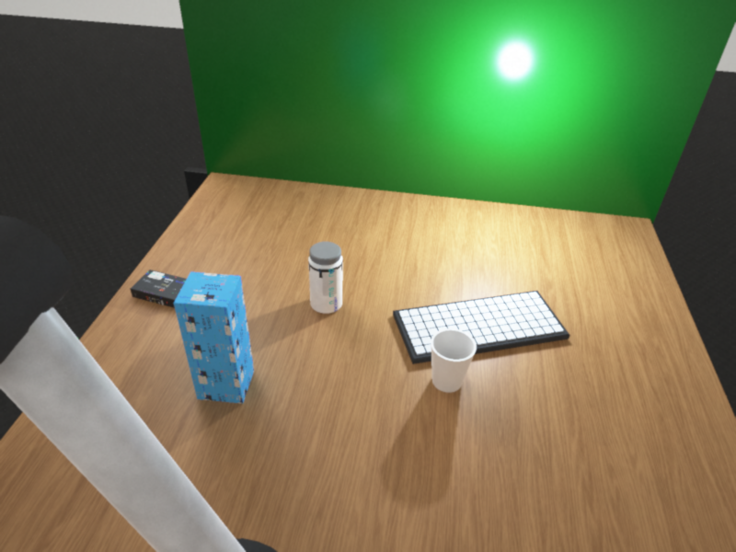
Straight-line distance, the box at (215, 336) to the cup at (453, 349): 38.7 centimetres.
Straight-line distance, the point at (314, 239) to the keyboard at (482, 323): 43.5 centimetres.
Straight-line distance, the point at (538, 343) to the point at (186, 302): 62.0 centimetres.
Straight-line distance, the point at (621, 331) to the point at (82, 386): 96.6 centimetres.
Straight-line distance, the point at (488, 247) to the point at (266, 243): 49.4 centimetres.
